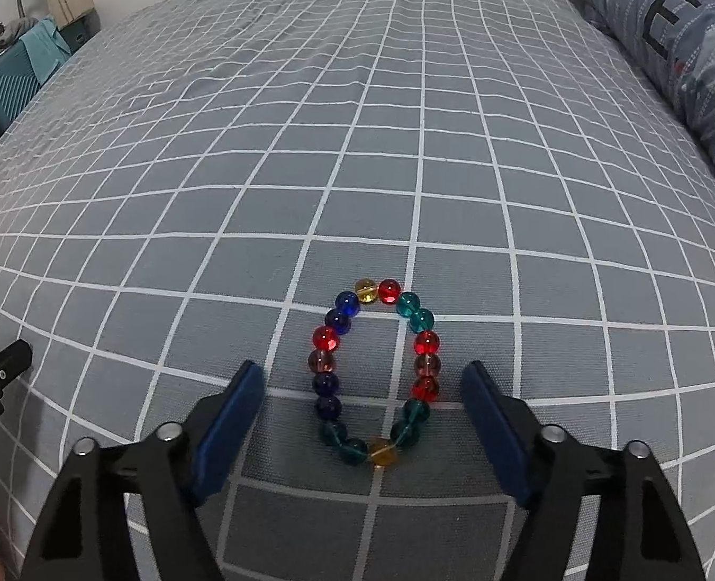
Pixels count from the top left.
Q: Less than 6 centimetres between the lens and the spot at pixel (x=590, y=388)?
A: no
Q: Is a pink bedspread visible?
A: no
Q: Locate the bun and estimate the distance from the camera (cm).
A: There isn't a bun in this view.
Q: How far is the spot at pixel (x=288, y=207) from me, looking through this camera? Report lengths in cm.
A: 16.7 centimetres or so.
